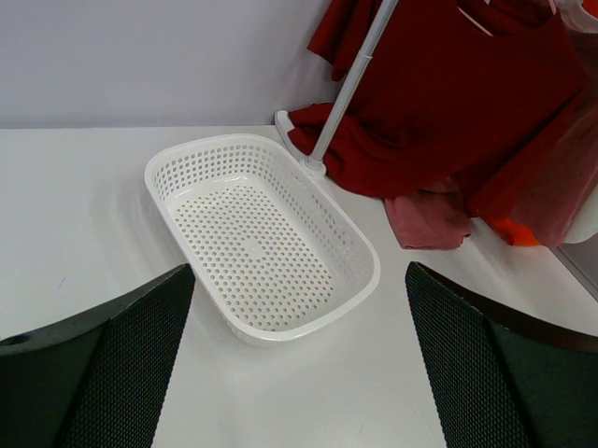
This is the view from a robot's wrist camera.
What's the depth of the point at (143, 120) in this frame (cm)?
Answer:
71.7
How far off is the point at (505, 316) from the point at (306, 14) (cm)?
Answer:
72.2
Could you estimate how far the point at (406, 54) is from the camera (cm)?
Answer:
66.0
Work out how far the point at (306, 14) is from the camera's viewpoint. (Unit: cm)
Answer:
67.6
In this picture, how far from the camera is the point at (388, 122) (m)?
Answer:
0.770
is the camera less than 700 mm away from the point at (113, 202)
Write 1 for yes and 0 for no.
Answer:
1
